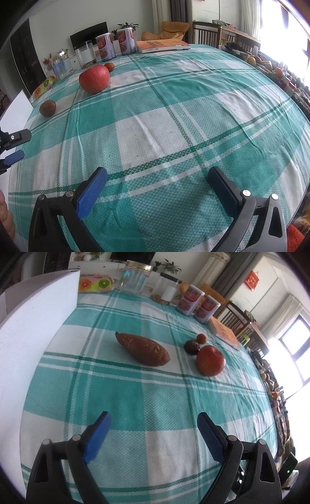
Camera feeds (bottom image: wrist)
Q1. Guess how far the checked tablecloth at (165,406) is from the lens. Answer in cm. Number only.
A1. 17

Q2. From the camera's point of view, is the point at (108,418) more than 6 cm away? (Y/N)
A2. Y

Q3. Which one is more in the foreground, the point at (113,375) or the point at (167,336)?
A3. point at (113,375)

Q4. Find the distance between the sweet potato at (142,349) and the camera. Answer in cm. Number only.
A4. 17

